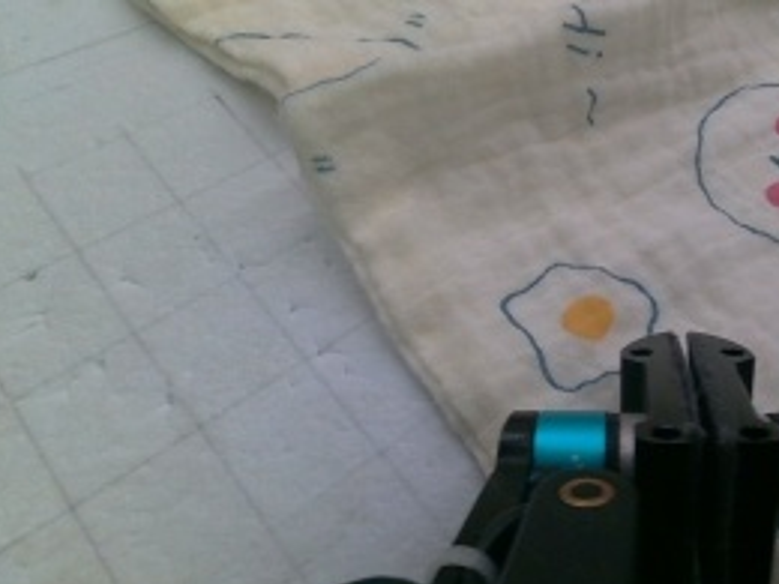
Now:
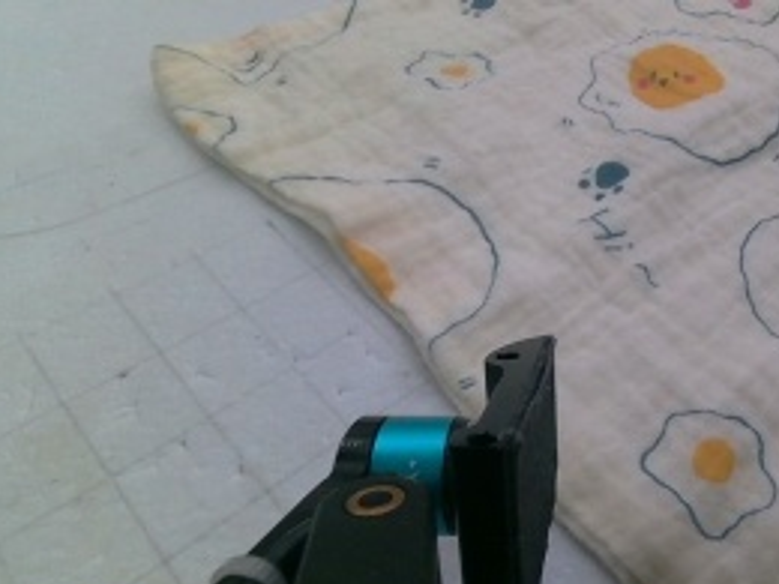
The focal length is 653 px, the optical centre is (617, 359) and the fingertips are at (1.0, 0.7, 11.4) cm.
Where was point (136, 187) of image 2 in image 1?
[55, 44]
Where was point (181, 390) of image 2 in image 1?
[101, 298]
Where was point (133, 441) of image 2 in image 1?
[40, 359]
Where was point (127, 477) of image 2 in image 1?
[30, 402]
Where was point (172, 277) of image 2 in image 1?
[96, 157]
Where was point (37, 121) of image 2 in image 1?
out of view
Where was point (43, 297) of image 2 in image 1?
out of view
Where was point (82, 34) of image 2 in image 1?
out of view
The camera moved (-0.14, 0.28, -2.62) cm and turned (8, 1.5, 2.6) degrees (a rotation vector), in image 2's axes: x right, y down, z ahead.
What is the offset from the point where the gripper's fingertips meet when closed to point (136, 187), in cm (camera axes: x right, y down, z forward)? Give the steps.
In image 1: (55, 44)
Lens distortion: small
Corrected for the turn = (55, 44) rotated by (-8, -1.5, -2.6) degrees = (44, 169)
Disparity in x = 44 - 136 = -92 px
Pixels from centre = 44 - 617 = -573 px
Depth = (focal length · move right - pixels from centre · move ahead) / disparity = (653 · (-0.14) - (-573) · (-2.62)) / (-92) = (-91.42 - 1501.26) / (-92) = -1592.68 / (-92) = 17.3 cm
Right of the camera ≈ -12.9 cm
Down from the camera ≈ -4.6 cm
Offset = (right, down, depth) - fingertips = (-12.9, -4.6, 17.3) - (1.0, 0.7, 11.4) = (-13.9, -5.3, 5.9) cm
Between the fingers? no
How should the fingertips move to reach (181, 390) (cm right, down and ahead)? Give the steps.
In image 1: (101, 298)
Lens distortion: small
Corrected for the turn = (101, 298) rotated by (-8, -1.5, -2.6) degrees = (73, 413)
Disparity in x = 73 - 181 = -108 px
Pixels from centre = 73 - 617 = -544 px
Depth = (focal length · move right - pixels from centre · move ahead) / disparity = (653 · (-0.14) - (-544) · (-2.62)) / (-108) = (-91.42 - 1425.28) / (-108) = -1516.7 / (-108) = 14.0 cm
Right of the camera = (x - centre x) · depth / focal length = (181 - 617) · 14.0 / 653 = -9.3 cm
Down from the camera = (y - centre y) · depth / focal length = (390 - 359) · 14.0 / 653 = 0.7 cm
Offset = (right, down, depth) - fingertips = (-9.3, 0.7, 14.0) - (1.0, 0.7, 11.4) = (-10.3, 0.0, 2.6) cm
Between the fingers? no
